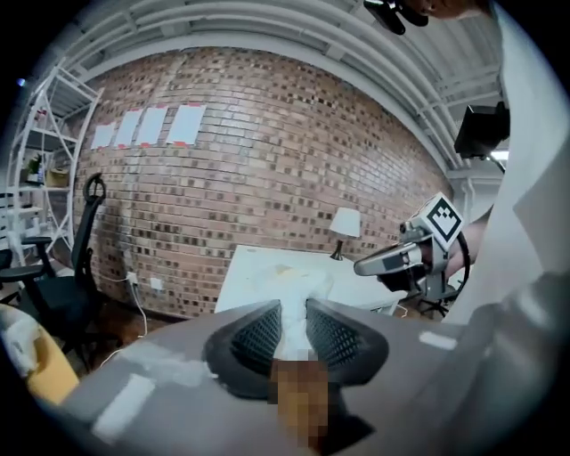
The spot at pixel (182, 144) nearer to the lens than the spot at pixel (399, 269)? Answer in JSON.
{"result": false}
What distance separates the white table at pixel (253, 266) from the camera in millimeters? Answer in JSON.
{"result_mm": 571}
Find the distance between the spot at pixel (335, 307) and the camera. [millimeters] Answer in JSON.
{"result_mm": 91}
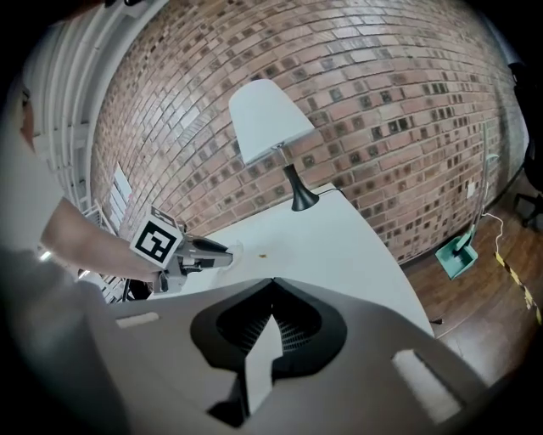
The spot at pixel (310, 268) nearer to the lens than the tissue at pixel (237, 250)? Answer in JSON.
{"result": true}
What distance separates the black-stemmed lamp at pixel (272, 127) from the camera in millimeters? Answer in JSON.
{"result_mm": 241}
Find the distance between the spot at pixel (369, 200) and the camera. [millimeters] Answer in JSON.
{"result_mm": 460}
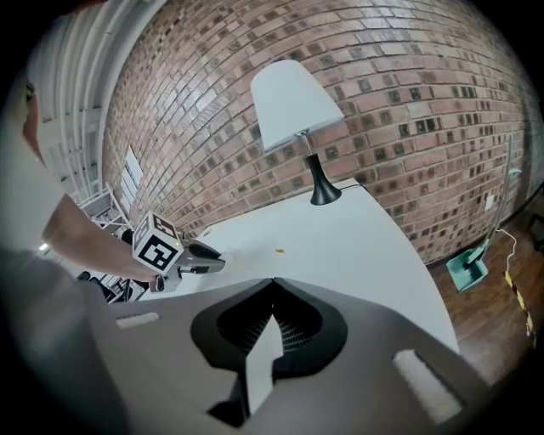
The table at pixel (340, 238) nearer to the lens than the spot at pixel (234, 260)? Answer in JSON.
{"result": true}
What distance separates the spot at pixel (337, 177) from the camera in millimeters? Answer in JSON.
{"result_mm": 430}
Find the distance between the spot at pixel (278, 226) and the camera. [millimeters] Answer in JSON.
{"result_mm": 361}
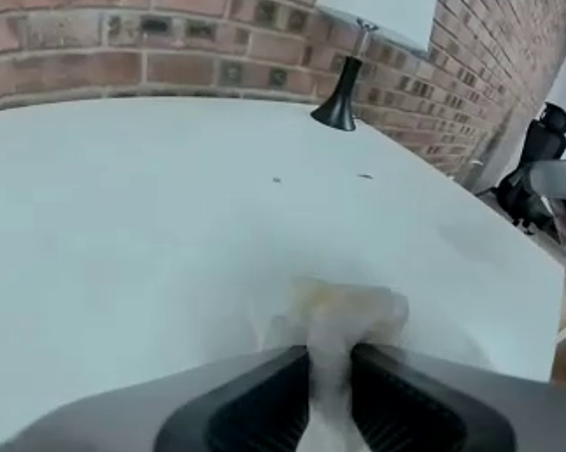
The spot at pixel (442, 9) nearer to the lens than the spot at pixel (106, 160)? Answer in JSON.
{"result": false}
What distance separates the crumpled white tissue at pixel (344, 309) from the camera in millimeters? Answer in JSON.
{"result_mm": 111}
Find the distance between the spot at pixel (507, 14) and the camera. [millimeters] Answer in JSON.
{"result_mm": 702}
